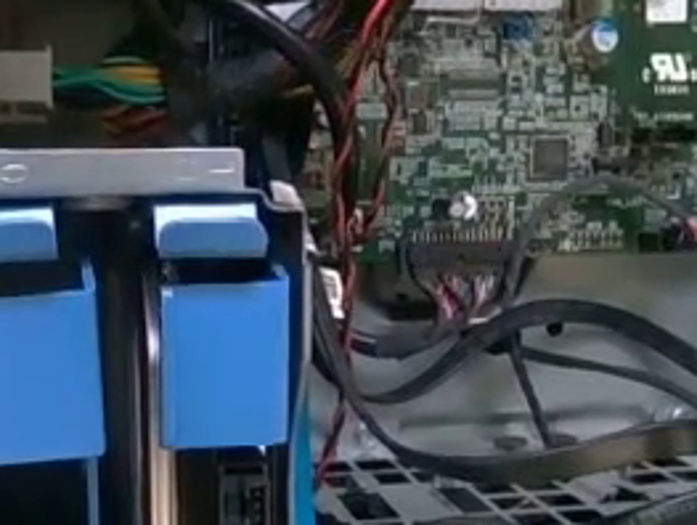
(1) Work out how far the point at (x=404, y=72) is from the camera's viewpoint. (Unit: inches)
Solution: 12.1 inches or so.
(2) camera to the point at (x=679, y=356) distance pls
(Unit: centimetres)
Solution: About 35.0 centimetres.
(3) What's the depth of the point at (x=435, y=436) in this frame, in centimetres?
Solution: Its depth is about 32.6 centimetres.
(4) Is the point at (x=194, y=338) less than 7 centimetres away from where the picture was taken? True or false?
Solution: False.
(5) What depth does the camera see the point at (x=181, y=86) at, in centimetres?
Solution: About 23.9 centimetres from the camera.
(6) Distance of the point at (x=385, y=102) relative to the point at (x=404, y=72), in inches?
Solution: That's roughly 0.4 inches.
